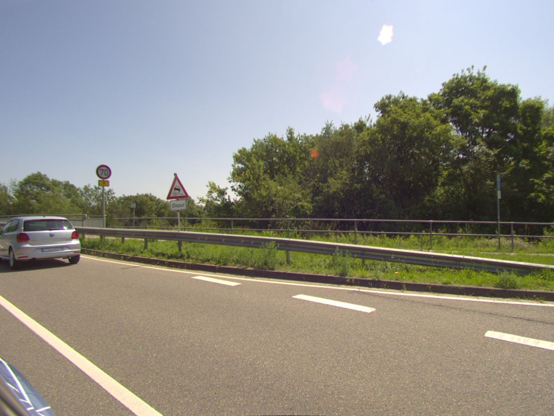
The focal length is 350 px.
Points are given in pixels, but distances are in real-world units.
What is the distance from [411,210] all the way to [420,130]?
16.9 feet

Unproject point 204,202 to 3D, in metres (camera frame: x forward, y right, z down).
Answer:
(31.90, -6.61, -0.49)

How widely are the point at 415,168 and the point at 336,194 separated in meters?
5.16

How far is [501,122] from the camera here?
23.0 meters

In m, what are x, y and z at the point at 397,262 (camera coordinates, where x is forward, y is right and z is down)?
(7.85, 2.77, 1.23)

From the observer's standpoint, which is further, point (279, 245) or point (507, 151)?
point (507, 151)

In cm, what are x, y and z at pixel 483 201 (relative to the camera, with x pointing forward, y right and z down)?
(2088, 1276, -40)

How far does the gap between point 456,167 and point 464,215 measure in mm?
3043

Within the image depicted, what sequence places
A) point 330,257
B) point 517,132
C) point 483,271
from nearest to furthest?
point 483,271 < point 330,257 < point 517,132

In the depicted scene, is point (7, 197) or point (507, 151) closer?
point (507, 151)

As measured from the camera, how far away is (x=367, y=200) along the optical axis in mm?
22185

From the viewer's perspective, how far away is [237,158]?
33245mm

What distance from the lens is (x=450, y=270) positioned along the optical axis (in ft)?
23.6

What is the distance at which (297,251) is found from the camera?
8674 mm

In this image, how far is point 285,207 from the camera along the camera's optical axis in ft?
81.1

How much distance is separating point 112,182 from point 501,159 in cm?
2277

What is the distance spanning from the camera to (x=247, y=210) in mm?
25631

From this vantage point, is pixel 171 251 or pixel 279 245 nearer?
pixel 279 245

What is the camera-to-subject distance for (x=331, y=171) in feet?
80.8

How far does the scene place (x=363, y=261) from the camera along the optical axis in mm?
8084

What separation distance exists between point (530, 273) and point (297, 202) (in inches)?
718

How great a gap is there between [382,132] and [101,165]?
16542mm

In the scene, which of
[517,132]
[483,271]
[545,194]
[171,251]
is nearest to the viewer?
[483,271]
